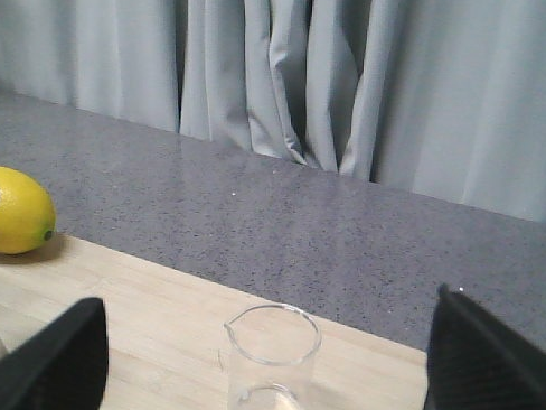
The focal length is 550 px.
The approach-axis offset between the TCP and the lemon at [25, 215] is 27.8 cm.
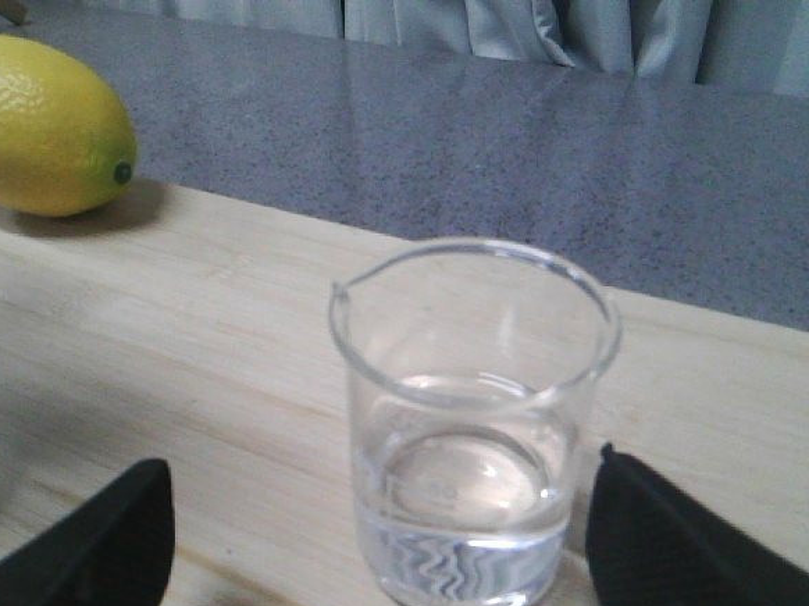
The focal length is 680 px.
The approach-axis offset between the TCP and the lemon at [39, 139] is 15.1 cm.
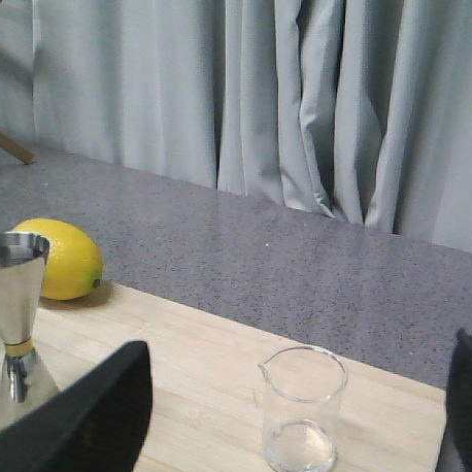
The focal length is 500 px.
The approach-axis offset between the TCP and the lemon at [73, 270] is 27.6 cm.
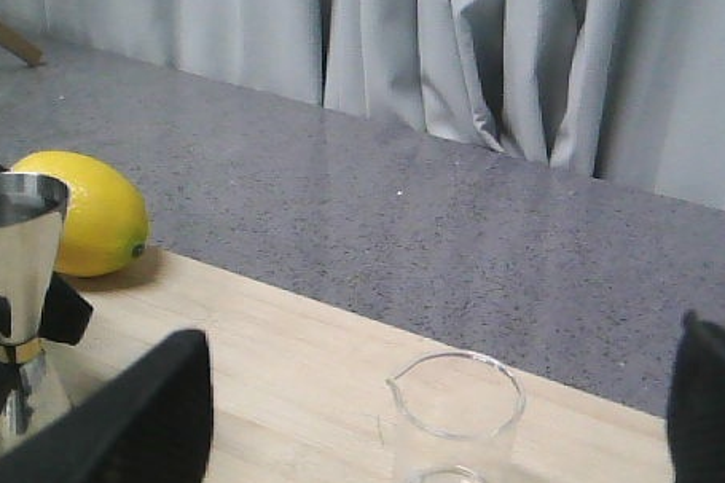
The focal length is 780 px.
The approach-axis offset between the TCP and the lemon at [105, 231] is 27.7 cm.
